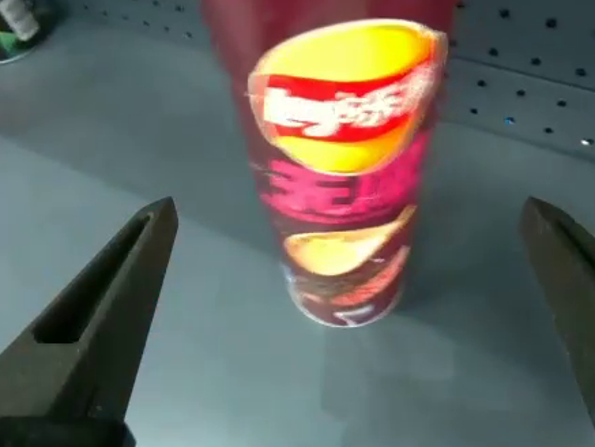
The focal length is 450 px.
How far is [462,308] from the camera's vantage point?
0.804ft

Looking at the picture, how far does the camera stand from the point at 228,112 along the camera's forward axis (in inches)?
13.84

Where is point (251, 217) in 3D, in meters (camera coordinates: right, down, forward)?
(-0.029, -0.004, 0.294)

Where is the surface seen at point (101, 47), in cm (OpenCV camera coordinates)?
(-17.8, -16.1, 41.9)

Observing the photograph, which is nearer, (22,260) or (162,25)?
(22,260)

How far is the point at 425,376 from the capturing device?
0.227m

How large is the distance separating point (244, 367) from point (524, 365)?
145mm

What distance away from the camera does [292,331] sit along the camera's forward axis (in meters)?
0.248

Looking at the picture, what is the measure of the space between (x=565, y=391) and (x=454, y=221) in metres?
0.109

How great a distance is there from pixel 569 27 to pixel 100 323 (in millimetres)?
270

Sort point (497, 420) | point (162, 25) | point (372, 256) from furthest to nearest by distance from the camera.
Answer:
point (162, 25), point (497, 420), point (372, 256)

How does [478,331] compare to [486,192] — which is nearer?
[478,331]

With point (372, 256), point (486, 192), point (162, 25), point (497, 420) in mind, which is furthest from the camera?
point (162, 25)

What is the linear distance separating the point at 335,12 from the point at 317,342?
0.187 m

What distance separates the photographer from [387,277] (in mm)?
204

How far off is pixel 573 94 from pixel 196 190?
0.245 meters

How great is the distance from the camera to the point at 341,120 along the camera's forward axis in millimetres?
115

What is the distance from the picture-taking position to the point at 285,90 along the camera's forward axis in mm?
110

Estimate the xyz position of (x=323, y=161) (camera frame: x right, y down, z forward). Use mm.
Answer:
(8, -17, 129)

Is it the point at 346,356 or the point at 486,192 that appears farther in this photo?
the point at 486,192

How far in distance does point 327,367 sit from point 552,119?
8.28 inches

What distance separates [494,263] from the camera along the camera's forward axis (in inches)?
10.15

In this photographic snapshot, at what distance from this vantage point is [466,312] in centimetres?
24.4
